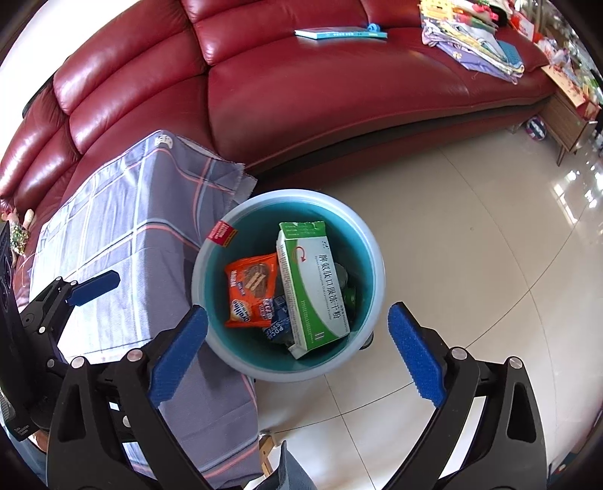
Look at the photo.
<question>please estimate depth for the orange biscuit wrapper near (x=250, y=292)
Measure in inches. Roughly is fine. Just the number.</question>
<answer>11</answer>
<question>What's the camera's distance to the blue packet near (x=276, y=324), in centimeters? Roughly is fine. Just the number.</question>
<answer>29</answer>
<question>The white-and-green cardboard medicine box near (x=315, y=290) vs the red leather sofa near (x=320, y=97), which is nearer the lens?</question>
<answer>white-and-green cardboard medicine box</answer>
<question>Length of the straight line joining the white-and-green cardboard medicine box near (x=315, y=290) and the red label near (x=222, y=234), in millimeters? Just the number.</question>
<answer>143</answer>
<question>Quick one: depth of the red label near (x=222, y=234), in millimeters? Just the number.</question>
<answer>301</answer>
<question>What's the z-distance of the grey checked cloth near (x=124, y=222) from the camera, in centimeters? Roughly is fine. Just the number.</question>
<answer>27</answer>
